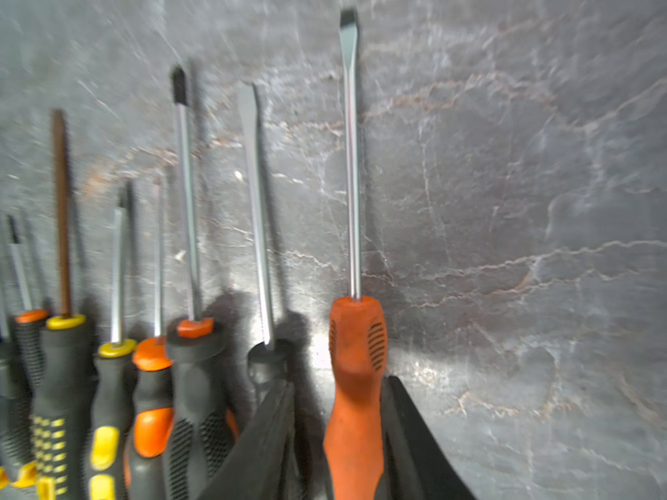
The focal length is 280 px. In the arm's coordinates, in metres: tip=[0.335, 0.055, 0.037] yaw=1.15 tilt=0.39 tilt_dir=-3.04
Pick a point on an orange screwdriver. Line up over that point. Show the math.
Orange screwdriver: pixel (356, 338)
Where the gripper would land: (340, 388)
Error right in the image: about 0.006 m
Error up in the image: about 0.018 m
Image right, in the arm's axes = (cos(yaw), sin(yaw)) = (cos(1.15), sin(1.15)) = (0.408, 0.913)
Image up, in the arm's axes = (-sin(yaw), cos(yaw)) = (-0.913, 0.408)
Move = error right * image right + error up * image up = 0.006 * (0.408, 0.913) + 0.018 * (-0.913, 0.408) = (-0.014, 0.013) m
Goal = tip + move = (0.335, 0.055) + (-0.014, 0.013) = (0.321, 0.068) m
Length of the move = sqrt((-0.014)^2 + 0.013^2) = 0.019 m
Lined up already (within 0.02 m)? 0.019 < 0.02, so yes
